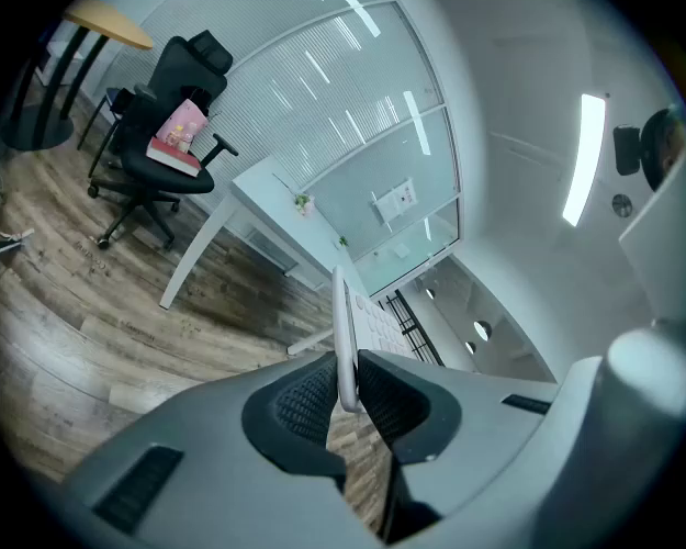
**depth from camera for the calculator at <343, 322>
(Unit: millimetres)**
~117 mm.

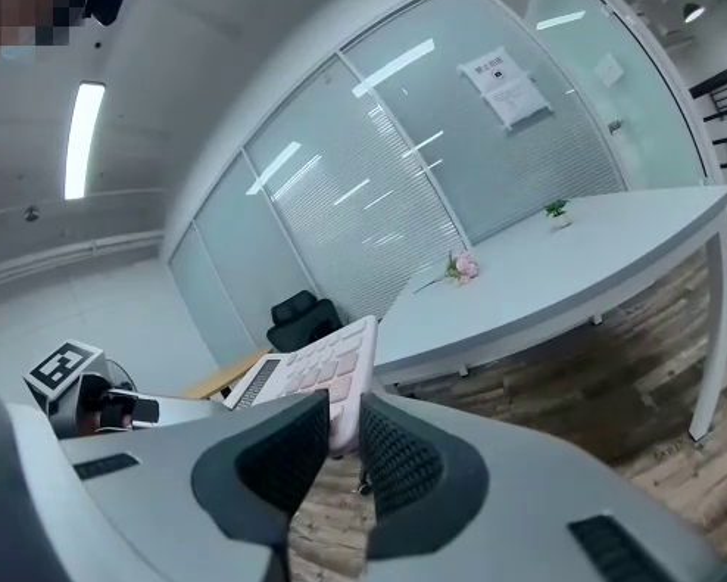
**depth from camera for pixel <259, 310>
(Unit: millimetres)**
~2100 mm.

